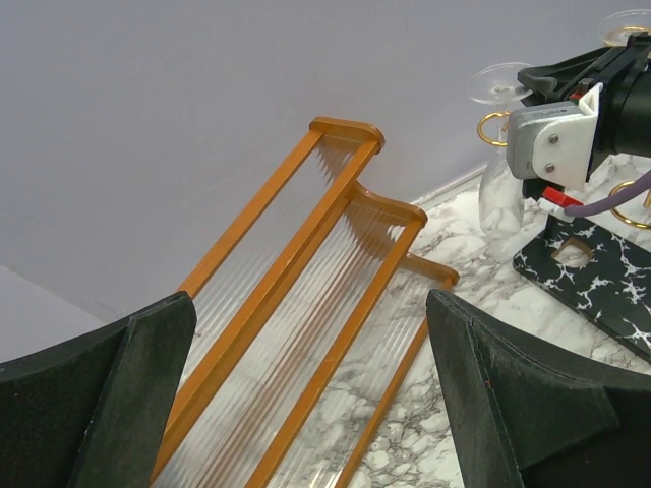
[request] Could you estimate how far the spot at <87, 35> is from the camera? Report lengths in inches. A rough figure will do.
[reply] It's 17 inches away.
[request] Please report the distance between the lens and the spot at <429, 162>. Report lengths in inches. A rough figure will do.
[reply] 29 inches, roughly.
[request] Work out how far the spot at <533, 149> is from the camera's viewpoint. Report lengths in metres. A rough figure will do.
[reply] It's 0.25 metres away.
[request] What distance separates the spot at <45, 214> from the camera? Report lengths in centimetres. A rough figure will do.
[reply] 54 centimetres from the camera.
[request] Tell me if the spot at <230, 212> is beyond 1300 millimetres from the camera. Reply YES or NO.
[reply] NO
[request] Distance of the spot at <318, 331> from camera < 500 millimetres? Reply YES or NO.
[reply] NO
